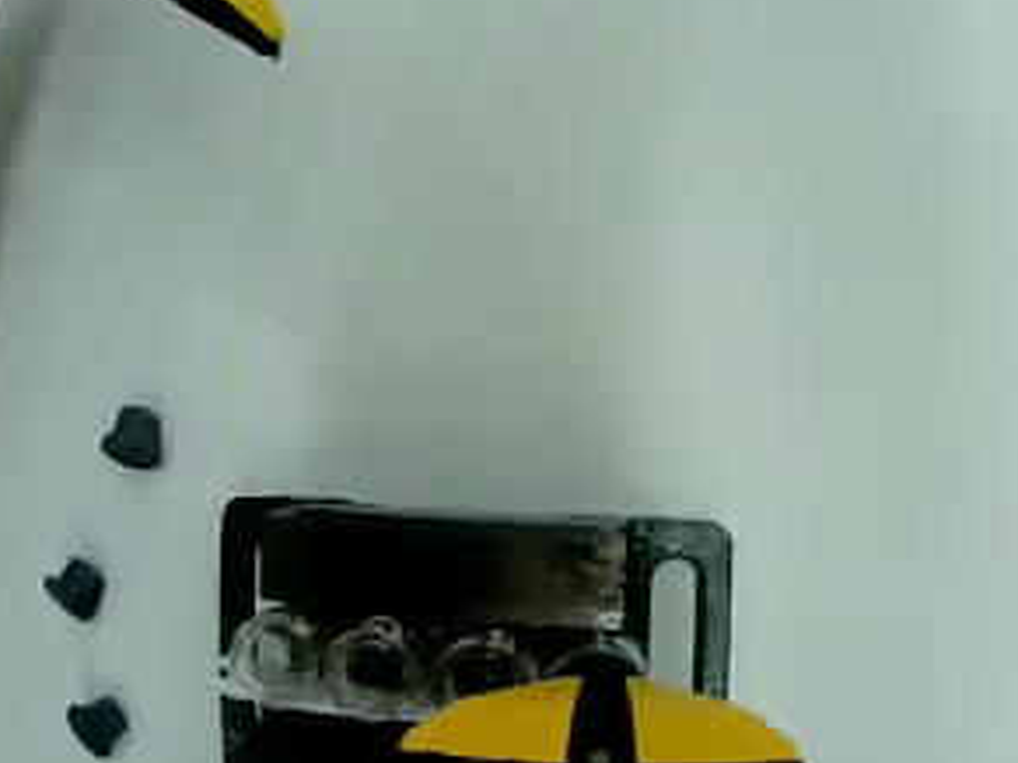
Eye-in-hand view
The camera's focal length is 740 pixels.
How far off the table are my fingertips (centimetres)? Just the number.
6.2
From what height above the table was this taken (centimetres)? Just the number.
19.9
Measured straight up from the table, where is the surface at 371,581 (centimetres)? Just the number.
4.5
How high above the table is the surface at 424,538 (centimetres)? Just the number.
4.4
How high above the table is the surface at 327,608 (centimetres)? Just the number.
4.6
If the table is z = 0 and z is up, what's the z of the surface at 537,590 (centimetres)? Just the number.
4.5
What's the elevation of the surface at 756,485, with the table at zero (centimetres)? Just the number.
0.0
